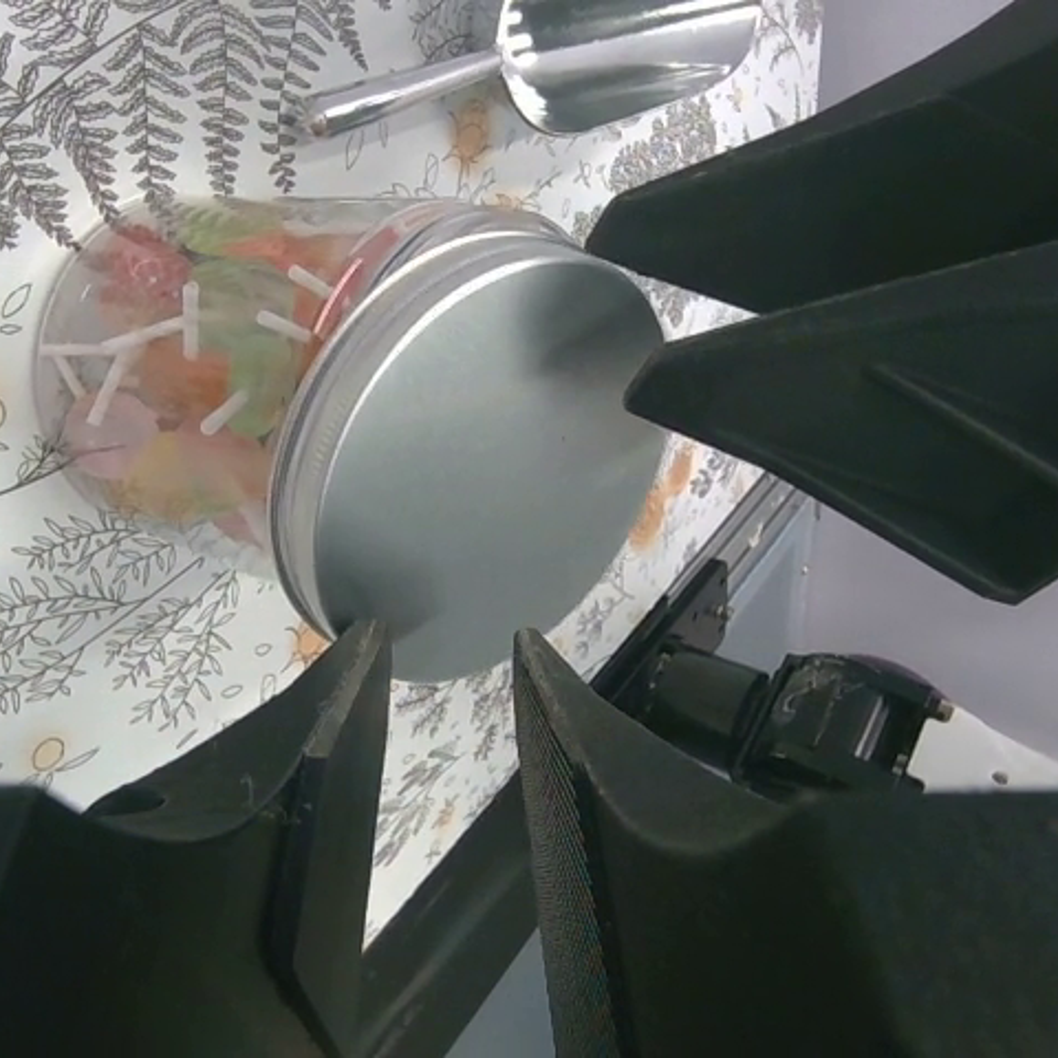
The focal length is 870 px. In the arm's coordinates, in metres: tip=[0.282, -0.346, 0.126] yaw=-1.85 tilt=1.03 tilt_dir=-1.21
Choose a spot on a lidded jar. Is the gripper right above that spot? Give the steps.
Lidded jar: pixel (128, 455)
Spot straight below the gripper: (100, 524)
Offset right in the picture: about -0.004 m
Offset up in the picture: about 0.022 m
Picture right, in the arm's axes = (cos(yaw), sin(yaw)) = (cos(-1.85), sin(-1.85)) = (-0.276, -0.961)
Picture up, in the arm's axes = (-sin(yaw), cos(yaw)) = (0.961, -0.276)
Move = offset right * picture right + offset up * picture up = -0.004 * (-0.276, -0.961) + 0.022 * (0.961, -0.276) = (0.022, -0.002) m
New position = tip + move = (0.282, -0.346) + (0.022, -0.002) = (0.304, -0.348) m
Distance to move = sqrt(0.022^2 + (-0.002)^2) = 0.022 m
Lined up (within 0.02 m)? 0.022 >= 0.02, so no
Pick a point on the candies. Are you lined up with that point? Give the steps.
Candies: pixel (206, 333)
Spot straight below the gripper: (100, 524)
Offset right in the picture: about 0.000 m
Offset up in the picture: about 0.048 m
Picture right, in the arm's axes = (cos(yaw), sin(yaw)) = (cos(-1.85), sin(-1.85)) = (-0.276, -0.961)
Picture up, in the arm's axes = (-sin(yaw), cos(yaw)) = (0.961, -0.276)
Move = offset right * picture right + offset up * picture up = 0.000 * (-0.276, -0.961) + 0.048 * (0.961, -0.276) = (0.046, -0.013) m
New position = tip + move = (0.282, -0.346) + (0.046, -0.013) = (0.328, -0.359) m
Distance to move = sqrt(0.046^2 + (-0.013)^2) = 0.048 m
Lined up (within 0.02 m)? 0.048 >= 0.02, so no
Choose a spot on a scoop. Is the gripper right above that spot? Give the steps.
Scoop: pixel (613, 56)
Spot straight below the gripper: (100, 524)
Offset right in the picture: about 0.172 m
Offset up in the picture: about 0.120 m
Picture right, in the arm's axes = (cos(yaw), sin(yaw)) = (cos(-1.85), sin(-1.85)) = (-0.276, -0.961)
Picture up, in the arm's axes = (-sin(yaw), cos(yaw)) = (0.961, -0.276)
Move = offset right * picture right + offset up * picture up = 0.172 * (-0.276, -0.961) + 0.120 * (0.961, -0.276) = (0.068, -0.198) m
New position = tip + move = (0.282, -0.346) + (0.068, -0.198) = (0.350, -0.544) m
Distance to move = sqrt(0.068^2 + (-0.198)^2) = 0.209 m
Lined up (within 0.02 m)? 0.209 >= 0.02, so no
